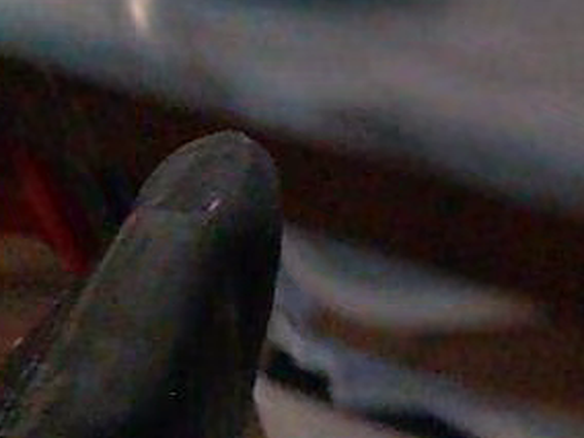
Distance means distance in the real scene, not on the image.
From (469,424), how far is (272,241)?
21.98 inches

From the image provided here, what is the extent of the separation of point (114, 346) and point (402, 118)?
15.4 centimetres

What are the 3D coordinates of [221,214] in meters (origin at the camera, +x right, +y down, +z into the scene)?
(-0.006, -0.001, 0.078)

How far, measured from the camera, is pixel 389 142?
0.666 ft

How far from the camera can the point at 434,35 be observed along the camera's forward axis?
0.778 feet

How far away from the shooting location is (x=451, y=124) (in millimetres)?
205

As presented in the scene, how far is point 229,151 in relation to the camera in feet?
0.310

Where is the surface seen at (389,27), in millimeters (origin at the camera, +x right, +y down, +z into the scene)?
(29, -57, 242)

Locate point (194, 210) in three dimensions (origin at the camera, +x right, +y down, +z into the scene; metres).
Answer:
(-0.009, -0.001, 0.078)

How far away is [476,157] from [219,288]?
135mm

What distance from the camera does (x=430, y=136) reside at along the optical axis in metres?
0.202

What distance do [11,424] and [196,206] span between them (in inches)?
1.01

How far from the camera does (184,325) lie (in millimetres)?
66

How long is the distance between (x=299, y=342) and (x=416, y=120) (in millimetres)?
505

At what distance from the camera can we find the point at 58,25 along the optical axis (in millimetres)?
255

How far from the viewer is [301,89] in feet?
0.728

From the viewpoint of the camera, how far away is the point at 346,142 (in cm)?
20.6
